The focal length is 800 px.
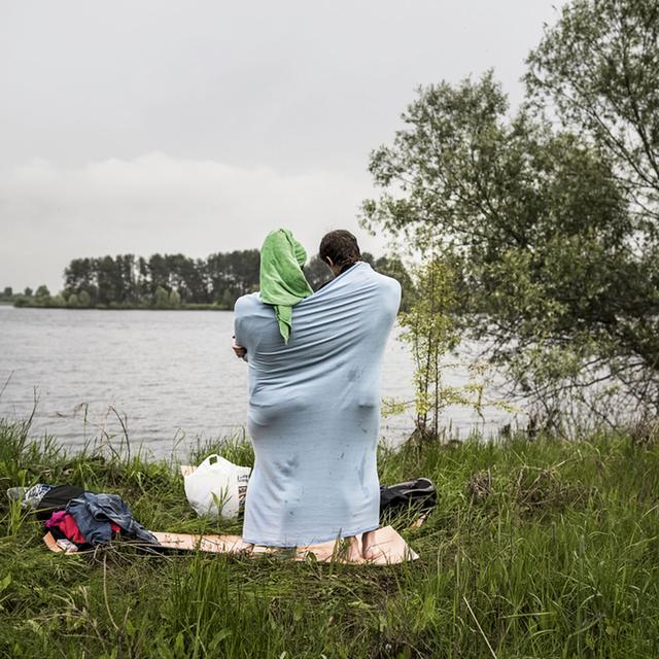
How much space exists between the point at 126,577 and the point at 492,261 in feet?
29.4

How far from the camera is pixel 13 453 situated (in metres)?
6.02

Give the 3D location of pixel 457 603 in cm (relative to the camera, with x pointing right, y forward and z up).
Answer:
(56, 349, -120)

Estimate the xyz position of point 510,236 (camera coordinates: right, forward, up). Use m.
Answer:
(2.69, 11.88, 1.39)

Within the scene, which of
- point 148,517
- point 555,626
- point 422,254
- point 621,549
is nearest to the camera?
point 555,626

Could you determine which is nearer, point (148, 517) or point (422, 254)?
point (148, 517)

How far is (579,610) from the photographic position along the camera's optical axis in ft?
11.1

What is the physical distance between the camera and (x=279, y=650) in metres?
3.16

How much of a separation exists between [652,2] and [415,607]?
10023mm

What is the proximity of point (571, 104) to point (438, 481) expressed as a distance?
7529 millimetres

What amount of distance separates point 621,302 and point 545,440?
162 inches

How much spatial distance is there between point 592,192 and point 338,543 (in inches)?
318

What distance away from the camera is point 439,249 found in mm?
11125

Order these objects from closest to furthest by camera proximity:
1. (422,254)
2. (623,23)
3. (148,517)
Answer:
(148,517) < (422,254) < (623,23)

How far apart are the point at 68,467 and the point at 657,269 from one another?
8268 mm

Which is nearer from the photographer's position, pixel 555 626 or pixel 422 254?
pixel 555 626

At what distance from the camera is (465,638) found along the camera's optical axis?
10.8ft

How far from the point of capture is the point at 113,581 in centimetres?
381

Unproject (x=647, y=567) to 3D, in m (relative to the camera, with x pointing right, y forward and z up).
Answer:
(1.64, 4.14, -1.23)

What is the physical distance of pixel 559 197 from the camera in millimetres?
11164

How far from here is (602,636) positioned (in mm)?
3391

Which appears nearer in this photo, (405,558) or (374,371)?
(405,558)

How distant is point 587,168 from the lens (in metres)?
11.1
